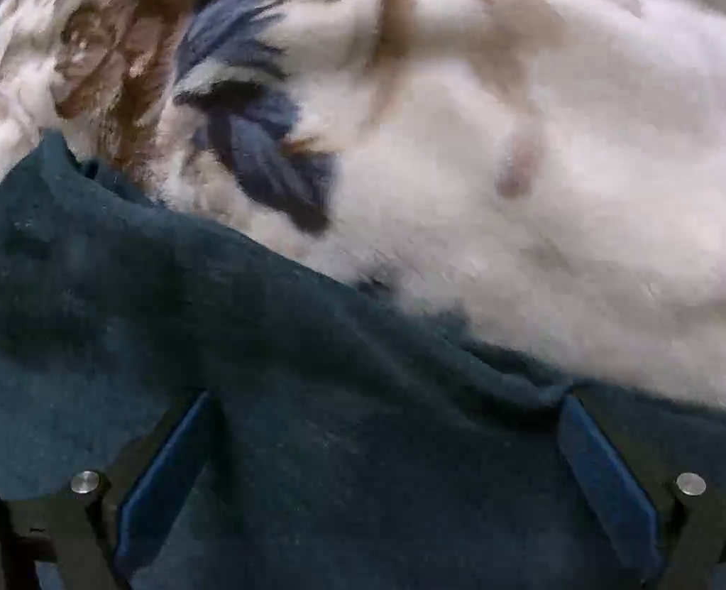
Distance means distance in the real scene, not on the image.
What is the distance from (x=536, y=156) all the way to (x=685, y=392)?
80 millimetres

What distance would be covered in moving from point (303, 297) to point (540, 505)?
8.2 centimetres

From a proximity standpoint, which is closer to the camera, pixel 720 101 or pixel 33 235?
pixel 720 101

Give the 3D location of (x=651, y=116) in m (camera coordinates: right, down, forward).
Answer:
(0.076, -0.046, 0.090)

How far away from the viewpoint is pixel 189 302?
0.369ft

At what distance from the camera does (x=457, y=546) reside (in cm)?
9.7

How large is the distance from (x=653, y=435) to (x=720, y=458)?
2.6 cm

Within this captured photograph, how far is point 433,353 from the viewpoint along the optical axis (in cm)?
10.4

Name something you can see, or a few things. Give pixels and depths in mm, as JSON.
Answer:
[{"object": "floral blanket", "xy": [593, 175], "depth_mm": 96}]

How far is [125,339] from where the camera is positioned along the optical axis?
4.61 inches

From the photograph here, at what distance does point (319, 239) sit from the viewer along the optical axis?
11.2 cm

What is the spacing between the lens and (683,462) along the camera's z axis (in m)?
0.088

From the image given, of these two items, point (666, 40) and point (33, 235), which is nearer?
point (666, 40)

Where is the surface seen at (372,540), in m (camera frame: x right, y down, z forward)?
(0.002, 0.063, 0.099)

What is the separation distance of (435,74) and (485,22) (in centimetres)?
2.2

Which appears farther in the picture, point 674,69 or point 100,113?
point 100,113

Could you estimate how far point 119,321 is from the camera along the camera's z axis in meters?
0.117

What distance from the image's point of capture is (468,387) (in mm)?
104
